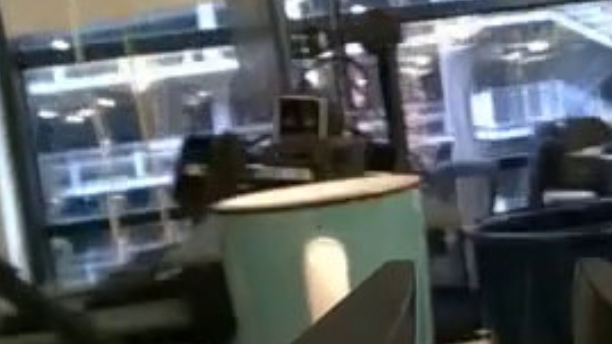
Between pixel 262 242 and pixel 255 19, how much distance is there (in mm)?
1034

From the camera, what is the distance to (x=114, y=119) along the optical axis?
13.292 feet

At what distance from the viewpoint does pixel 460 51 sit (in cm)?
398.9

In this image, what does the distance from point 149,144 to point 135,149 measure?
0.073 meters

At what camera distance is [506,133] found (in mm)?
3952

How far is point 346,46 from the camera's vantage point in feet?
5.012

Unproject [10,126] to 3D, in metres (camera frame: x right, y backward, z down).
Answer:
(-1.466, -4.031, -0.232)

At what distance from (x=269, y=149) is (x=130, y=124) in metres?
3.515

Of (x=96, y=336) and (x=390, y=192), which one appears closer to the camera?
(x=390, y=192)

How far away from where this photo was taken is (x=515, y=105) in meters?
3.957

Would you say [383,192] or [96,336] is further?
[96,336]

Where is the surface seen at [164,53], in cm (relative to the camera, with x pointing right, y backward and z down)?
(-71.5, -404.3, -62.2)

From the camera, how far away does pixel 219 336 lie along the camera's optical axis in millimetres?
1140

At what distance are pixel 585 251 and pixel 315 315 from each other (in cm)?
11.4

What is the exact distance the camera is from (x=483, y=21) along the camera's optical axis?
397.6cm

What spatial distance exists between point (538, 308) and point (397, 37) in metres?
1.263

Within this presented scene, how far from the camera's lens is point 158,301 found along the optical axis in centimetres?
121.7

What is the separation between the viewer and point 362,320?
82 mm

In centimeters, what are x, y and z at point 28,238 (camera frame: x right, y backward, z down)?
(-140.0, -409.9, 33.9)

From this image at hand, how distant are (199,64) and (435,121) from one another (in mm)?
1295
